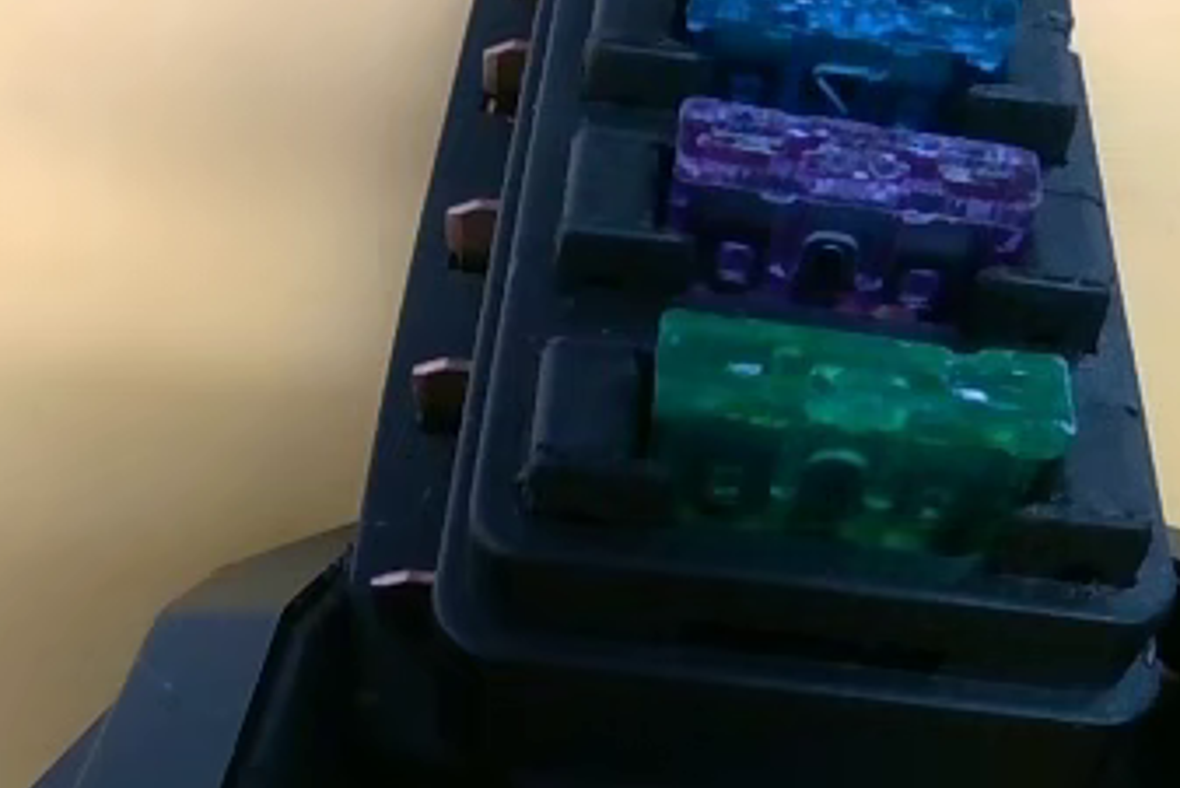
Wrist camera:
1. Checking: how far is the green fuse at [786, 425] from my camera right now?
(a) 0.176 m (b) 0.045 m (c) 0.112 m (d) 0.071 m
d
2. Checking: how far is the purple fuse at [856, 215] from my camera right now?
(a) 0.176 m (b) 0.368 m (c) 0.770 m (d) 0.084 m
d
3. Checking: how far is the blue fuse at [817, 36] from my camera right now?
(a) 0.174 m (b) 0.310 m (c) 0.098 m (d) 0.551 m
c
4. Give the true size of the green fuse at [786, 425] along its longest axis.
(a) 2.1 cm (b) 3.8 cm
a
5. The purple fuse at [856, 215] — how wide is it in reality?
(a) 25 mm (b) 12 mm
b
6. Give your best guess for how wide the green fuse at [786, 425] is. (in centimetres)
1.1 cm
